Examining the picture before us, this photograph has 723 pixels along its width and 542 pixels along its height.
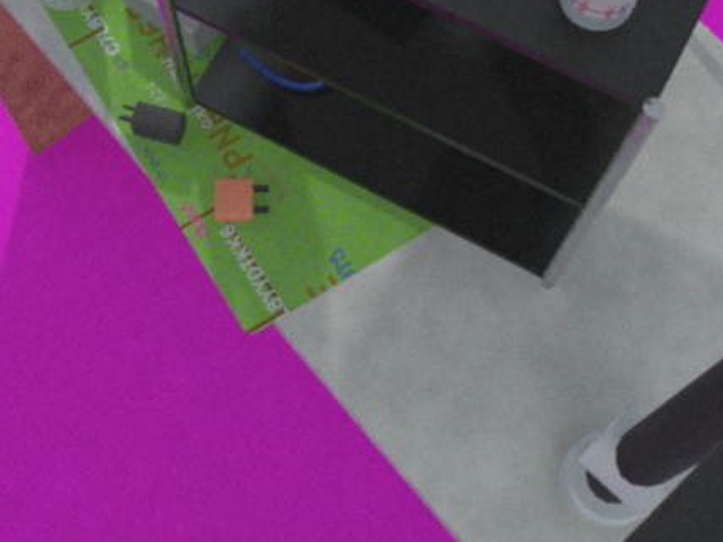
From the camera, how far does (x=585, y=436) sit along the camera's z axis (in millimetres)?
1107

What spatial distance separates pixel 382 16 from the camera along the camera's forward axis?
1.009 m

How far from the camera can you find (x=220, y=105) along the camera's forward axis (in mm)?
1184

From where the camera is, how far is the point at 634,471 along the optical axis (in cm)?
93.3

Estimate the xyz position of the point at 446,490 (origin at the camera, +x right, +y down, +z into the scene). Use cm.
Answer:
(7.6, 19.7, 108.8)

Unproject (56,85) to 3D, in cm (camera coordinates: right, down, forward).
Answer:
(-52.1, -31.8, 201.4)

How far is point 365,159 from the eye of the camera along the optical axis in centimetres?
117.2

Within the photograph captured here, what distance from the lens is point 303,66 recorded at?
3.255 ft

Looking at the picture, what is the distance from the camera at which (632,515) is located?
105.3cm

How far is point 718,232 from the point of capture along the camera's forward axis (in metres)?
1.172

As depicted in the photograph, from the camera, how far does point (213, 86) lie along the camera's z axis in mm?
1190

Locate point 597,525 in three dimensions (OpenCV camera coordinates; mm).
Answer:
(207, 225, 1077)
